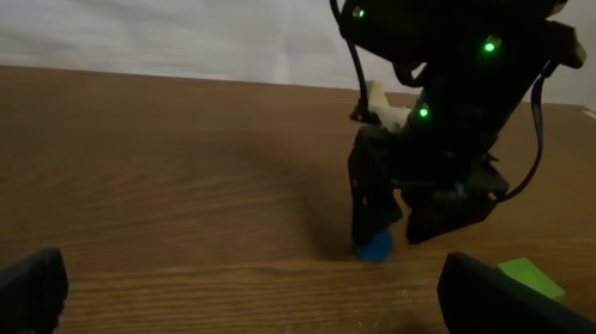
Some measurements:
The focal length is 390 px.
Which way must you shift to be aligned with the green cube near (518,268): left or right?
right
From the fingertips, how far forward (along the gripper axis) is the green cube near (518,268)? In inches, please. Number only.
8.7
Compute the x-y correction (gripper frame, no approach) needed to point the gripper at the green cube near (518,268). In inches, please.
right 9.8 / down 8.3
